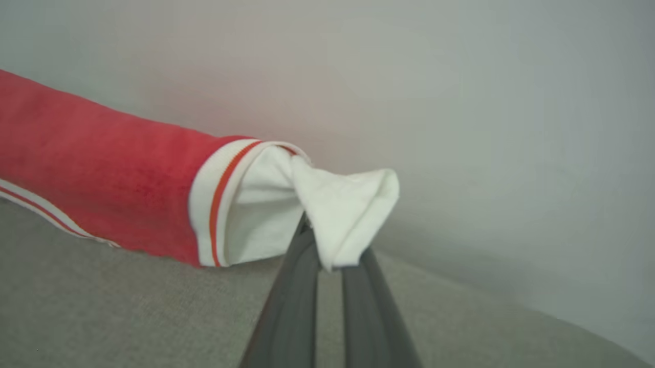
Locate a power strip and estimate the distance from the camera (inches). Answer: power strip not found
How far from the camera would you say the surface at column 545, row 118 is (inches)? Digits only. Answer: 8.8
